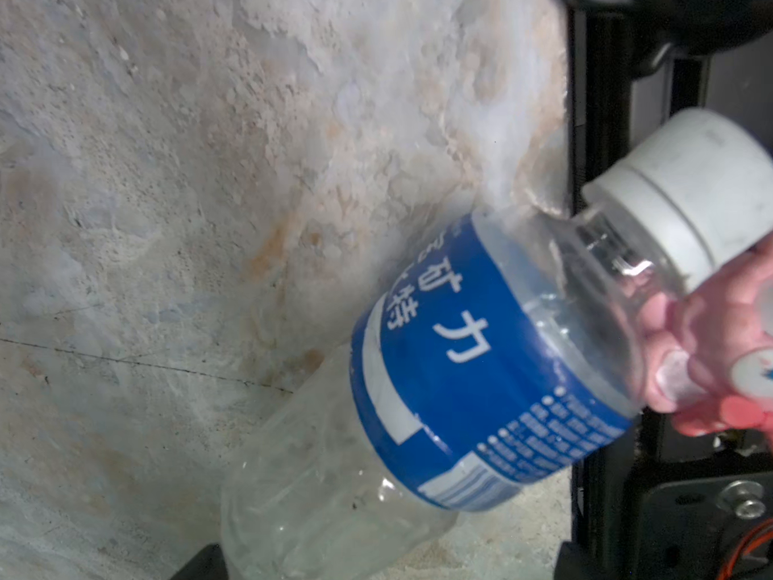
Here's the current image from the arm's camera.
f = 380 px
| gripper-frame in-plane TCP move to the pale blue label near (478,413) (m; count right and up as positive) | [+0.02, +0.04] |
